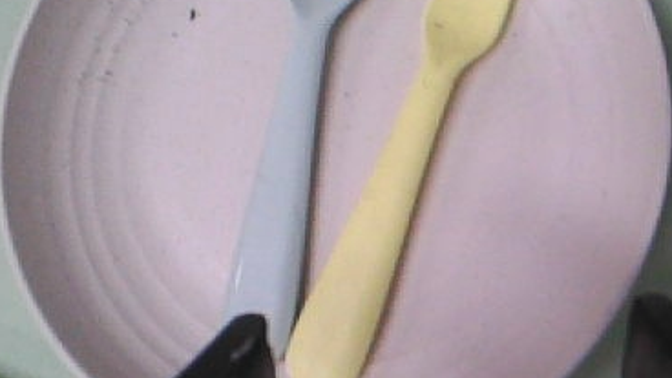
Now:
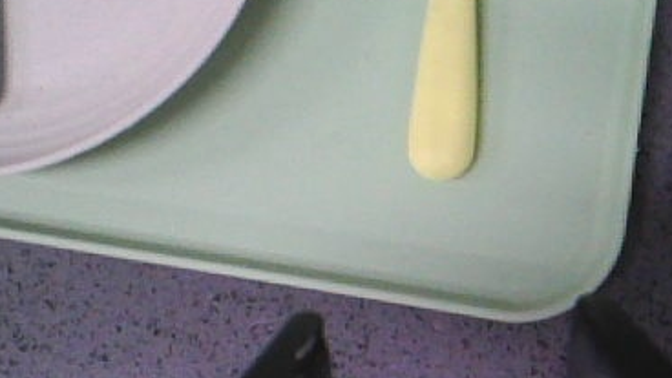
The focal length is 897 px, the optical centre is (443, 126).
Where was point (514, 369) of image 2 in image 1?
out of view
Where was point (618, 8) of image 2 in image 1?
out of view
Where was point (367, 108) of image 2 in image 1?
out of view
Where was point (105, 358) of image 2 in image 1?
out of view
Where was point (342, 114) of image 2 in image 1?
out of view
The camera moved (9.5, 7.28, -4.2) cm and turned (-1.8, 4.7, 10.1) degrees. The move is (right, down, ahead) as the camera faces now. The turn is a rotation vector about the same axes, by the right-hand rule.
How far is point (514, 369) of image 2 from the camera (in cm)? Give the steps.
In image 1: out of view, so can't triangulate
Estimated depth ≈ 28.7 cm
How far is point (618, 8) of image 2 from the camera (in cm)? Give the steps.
In image 1: out of view, so can't triangulate
Estimated depth ≈ 30.6 cm
